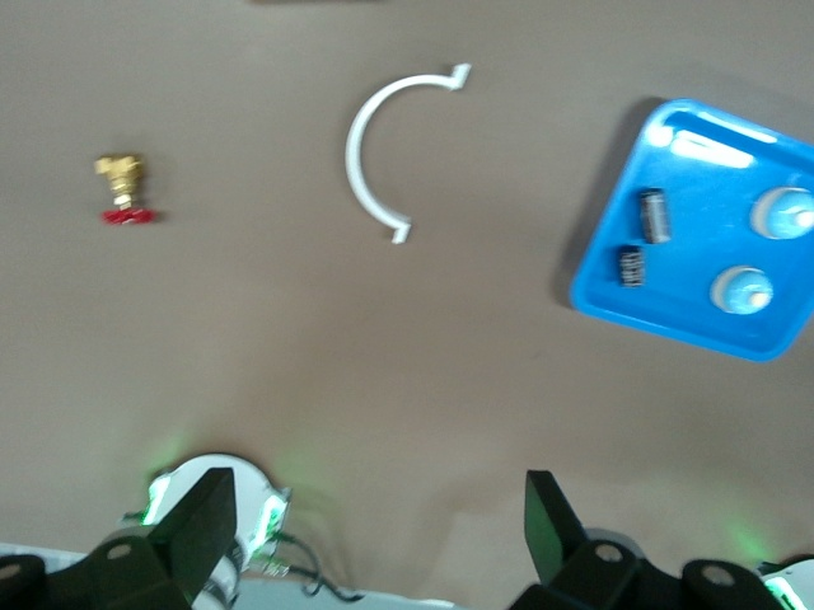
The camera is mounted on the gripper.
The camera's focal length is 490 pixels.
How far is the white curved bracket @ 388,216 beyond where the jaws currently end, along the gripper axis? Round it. Approximately 41 cm.
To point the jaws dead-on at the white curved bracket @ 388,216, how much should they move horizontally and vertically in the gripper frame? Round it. 2 cm left, then 13 cm up.
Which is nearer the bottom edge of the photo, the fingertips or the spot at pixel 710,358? The fingertips.
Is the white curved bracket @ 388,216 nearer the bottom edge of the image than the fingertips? No.
